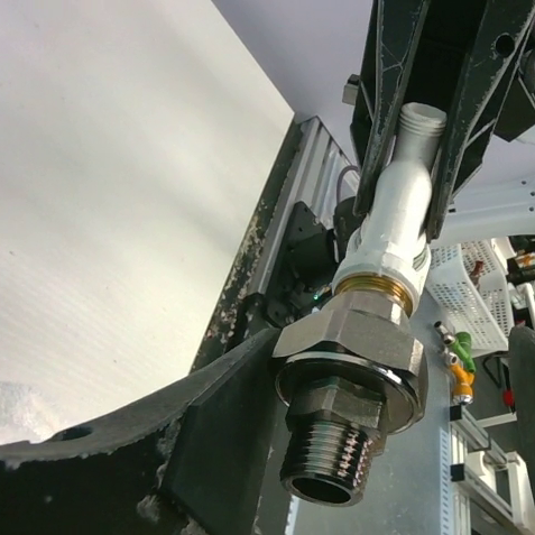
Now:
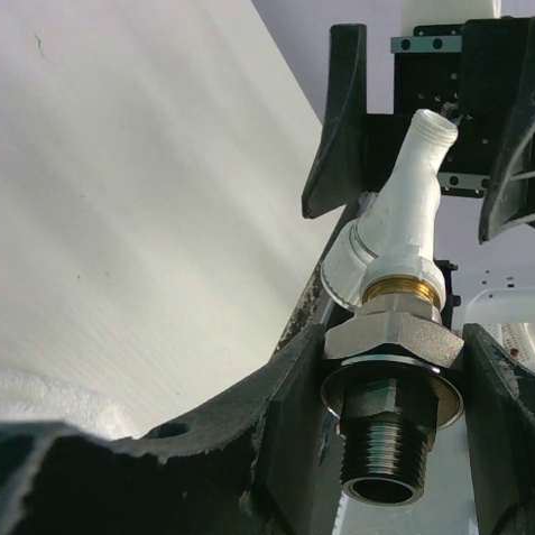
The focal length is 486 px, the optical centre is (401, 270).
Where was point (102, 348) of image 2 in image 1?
[20, 330]
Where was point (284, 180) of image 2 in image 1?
[208, 118]
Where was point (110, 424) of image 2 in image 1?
[29, 413]
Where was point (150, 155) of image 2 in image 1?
[41, 113]
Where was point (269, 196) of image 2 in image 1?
[193, 139]
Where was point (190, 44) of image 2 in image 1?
out of view
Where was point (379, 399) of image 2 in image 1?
moved
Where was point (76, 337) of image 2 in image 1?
out of view
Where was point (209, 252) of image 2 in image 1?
[129, 211]
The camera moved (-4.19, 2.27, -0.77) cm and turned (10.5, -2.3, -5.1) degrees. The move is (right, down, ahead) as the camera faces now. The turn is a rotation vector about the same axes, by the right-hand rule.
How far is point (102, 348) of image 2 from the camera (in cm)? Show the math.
Match in image 1: (20, 330)
Lens distortion: too large to triangulate
Depth by eye ≈ 31.9 cm
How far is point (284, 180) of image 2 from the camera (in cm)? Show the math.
Match in image 1: (208, 118)
Lens distortion: small
Corrected for the turn = (208, 118) rotated by (-10.5, 2.3, 5.1) degrees = (247, 198)
Shift in x = 247 - 284 = -37 px
Pixels from centre = 247 - 401 = -154 px
Depth = (focal length · move right - pixels from centre · move ahead) / shift = (486 · (-4.19) - (-154) · (-0.77)) / (-37) = (-2036.34 - 118.58) / (-37) = -2154.92 / (-37) = 58.2 cm
